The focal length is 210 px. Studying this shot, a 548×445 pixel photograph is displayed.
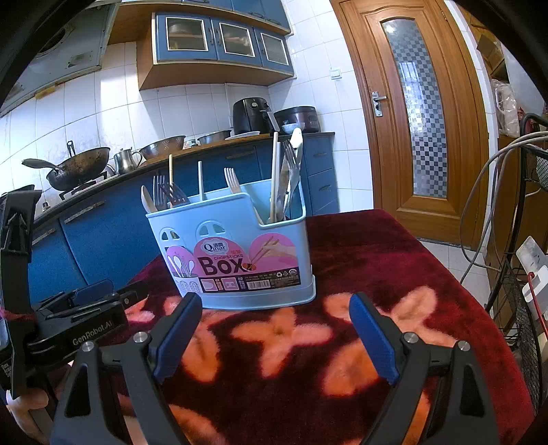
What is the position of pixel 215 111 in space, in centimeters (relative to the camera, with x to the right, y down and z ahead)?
(-41.3, -87.8, 122.9)

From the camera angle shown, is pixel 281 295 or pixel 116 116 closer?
pixel 281 295

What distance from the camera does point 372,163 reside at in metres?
1.302

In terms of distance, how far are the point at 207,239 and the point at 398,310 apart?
22.2 cm

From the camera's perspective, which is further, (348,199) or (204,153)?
(348,199)

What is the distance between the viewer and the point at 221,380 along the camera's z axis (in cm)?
15.1

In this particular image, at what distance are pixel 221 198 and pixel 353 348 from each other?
0.189 m

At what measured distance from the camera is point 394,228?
0.367 metres

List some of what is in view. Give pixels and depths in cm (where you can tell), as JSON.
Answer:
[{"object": "wire rack", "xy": [520, 308]}, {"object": "wooden door", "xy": [421, 119], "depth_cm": 93.2}]

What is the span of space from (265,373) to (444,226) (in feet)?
4.982

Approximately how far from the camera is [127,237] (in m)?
0.565

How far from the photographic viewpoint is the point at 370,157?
1289mm

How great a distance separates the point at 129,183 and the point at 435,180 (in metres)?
1.620

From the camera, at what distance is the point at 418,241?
1.002ft

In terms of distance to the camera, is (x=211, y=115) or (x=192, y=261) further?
(x=211, y=115)

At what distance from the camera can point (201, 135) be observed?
1199mm

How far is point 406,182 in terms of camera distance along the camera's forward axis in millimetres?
1194

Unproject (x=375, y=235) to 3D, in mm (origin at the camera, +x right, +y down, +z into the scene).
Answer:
(187, -4, 358)
